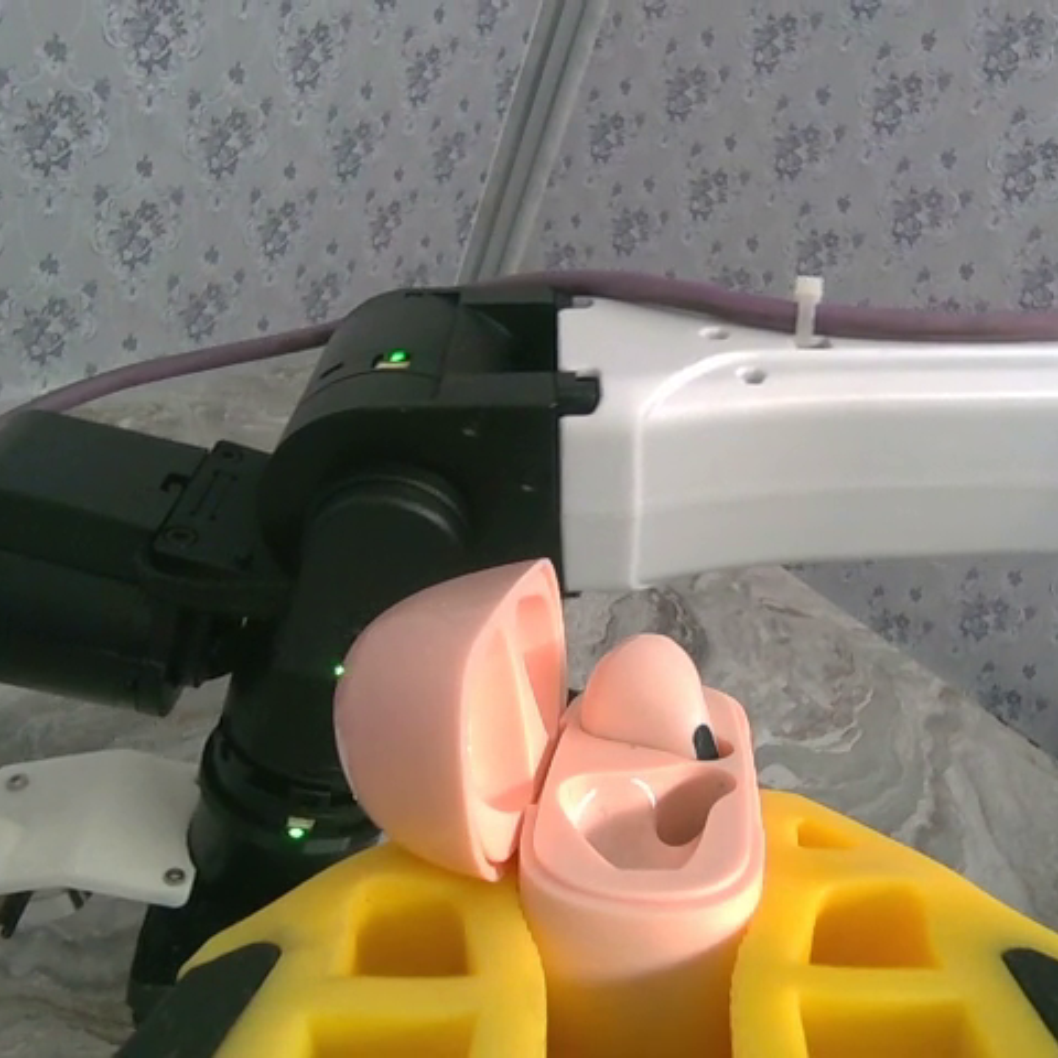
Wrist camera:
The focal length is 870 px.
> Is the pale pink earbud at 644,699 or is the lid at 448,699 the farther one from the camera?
The pale pink earbud
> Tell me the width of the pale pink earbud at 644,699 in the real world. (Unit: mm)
Roughly 12mm
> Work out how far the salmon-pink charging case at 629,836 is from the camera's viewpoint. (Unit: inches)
Roughly 3.1in
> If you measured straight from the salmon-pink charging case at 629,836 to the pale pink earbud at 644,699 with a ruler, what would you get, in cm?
Roughly 1.4cm
